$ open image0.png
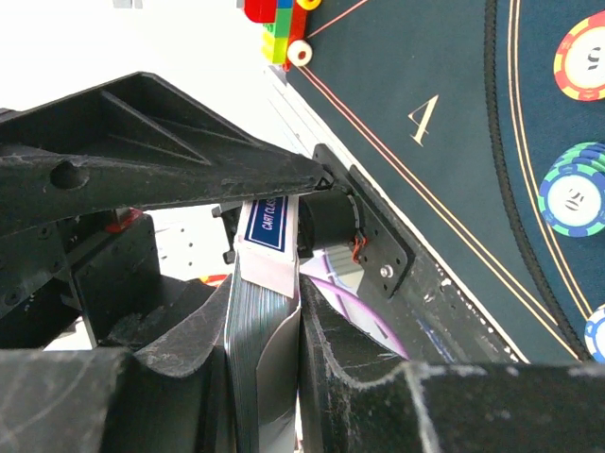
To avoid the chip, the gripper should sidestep left.
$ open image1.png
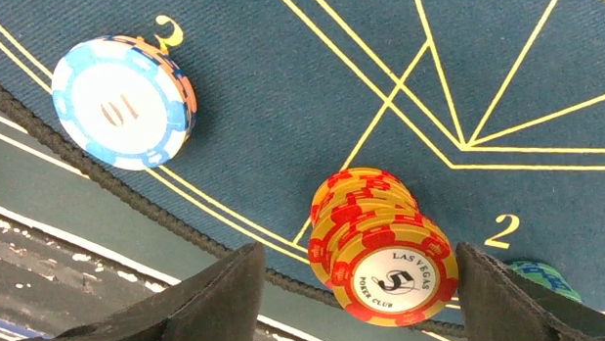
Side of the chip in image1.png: left.
